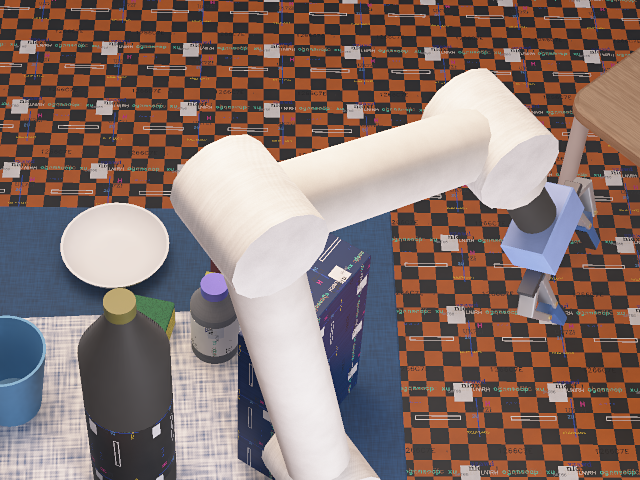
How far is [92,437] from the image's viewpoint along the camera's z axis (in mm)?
1589

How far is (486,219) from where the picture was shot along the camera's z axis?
2.994 metres

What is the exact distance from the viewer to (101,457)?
1.604 meters

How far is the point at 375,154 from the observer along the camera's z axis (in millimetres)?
1235

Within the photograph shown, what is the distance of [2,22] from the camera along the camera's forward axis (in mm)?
3264

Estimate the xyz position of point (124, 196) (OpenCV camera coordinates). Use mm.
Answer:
(-366, -82, 2990)

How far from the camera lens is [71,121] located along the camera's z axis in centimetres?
310.2

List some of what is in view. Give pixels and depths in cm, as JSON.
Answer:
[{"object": "bottle", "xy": [128, 393], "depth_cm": 149.6}]

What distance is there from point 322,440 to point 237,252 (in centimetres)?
36.1

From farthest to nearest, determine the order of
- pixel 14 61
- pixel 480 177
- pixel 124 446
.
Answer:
1. pixel 14 61
2. pixel 124 446
3. pixel 480 177

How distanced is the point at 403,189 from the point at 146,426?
0.439 metres

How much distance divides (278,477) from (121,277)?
16.00 inches

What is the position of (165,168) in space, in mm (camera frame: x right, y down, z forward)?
(-294, -136, 3038)

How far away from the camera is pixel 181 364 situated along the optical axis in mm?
1788

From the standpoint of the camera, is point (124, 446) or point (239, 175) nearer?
point (239, 175)

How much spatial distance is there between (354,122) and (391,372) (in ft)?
4.568

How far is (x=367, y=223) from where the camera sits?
192.7cm

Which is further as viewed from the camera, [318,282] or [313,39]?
[313,39]
